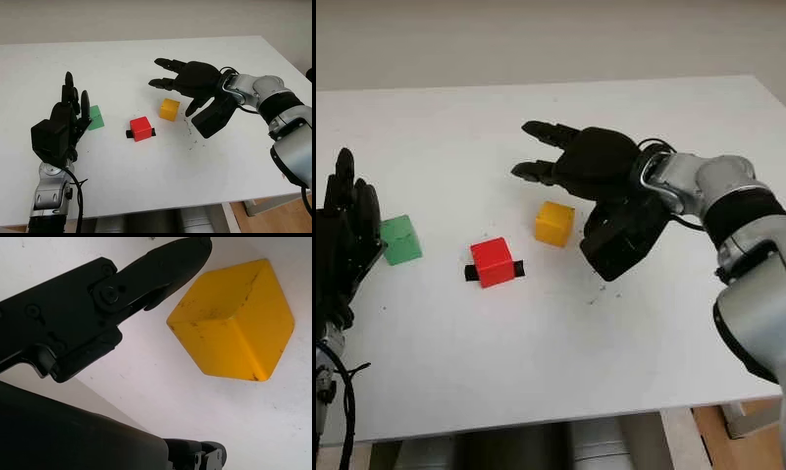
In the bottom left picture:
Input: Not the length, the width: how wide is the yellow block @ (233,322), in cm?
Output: Around 6.3 centimeters
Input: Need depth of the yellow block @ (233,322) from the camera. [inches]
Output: Around 5.3 inches
